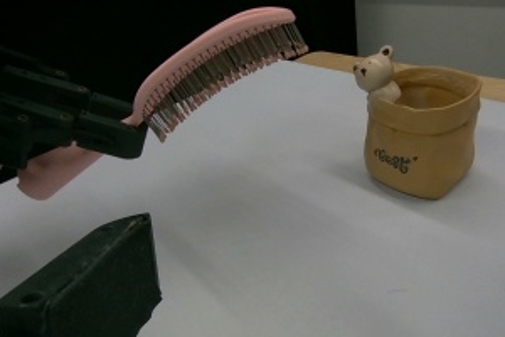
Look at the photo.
Find the true width of the tan cup. A rough figure will do. Tell me briefly. 7 centimeters or so.
What is the distance between the camera and the pink plastic hairbrush near (256, 39)? A rough figure will do. Tell me briefly. That's 22 centimeters.
